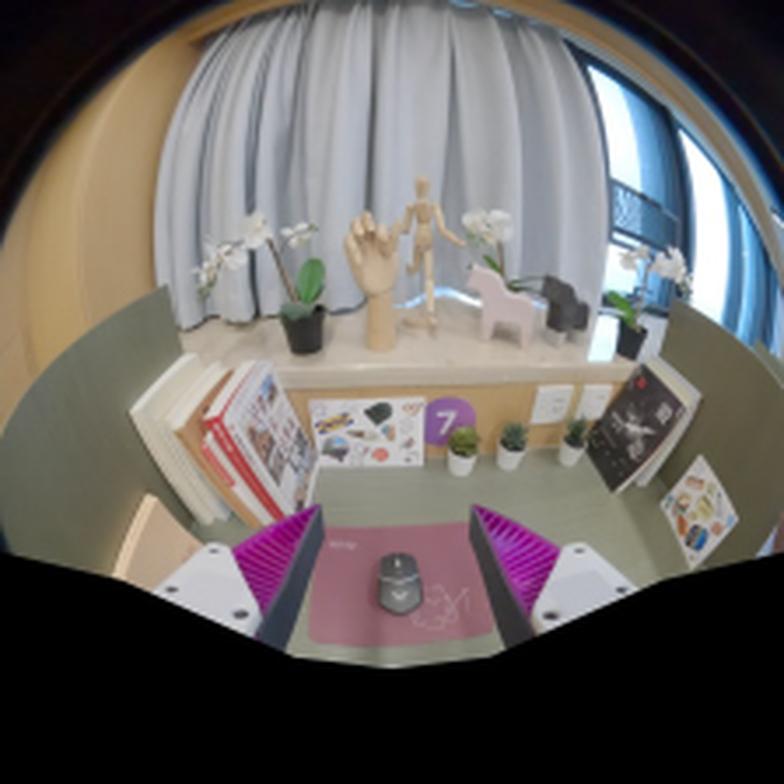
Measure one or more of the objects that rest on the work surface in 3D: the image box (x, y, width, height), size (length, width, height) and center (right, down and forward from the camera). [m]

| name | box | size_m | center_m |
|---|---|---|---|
| small potted plant | [448, 427, 32, 49] | [0.060, 0.040, 0.093] | [0.137, 0.120, 0.573] |

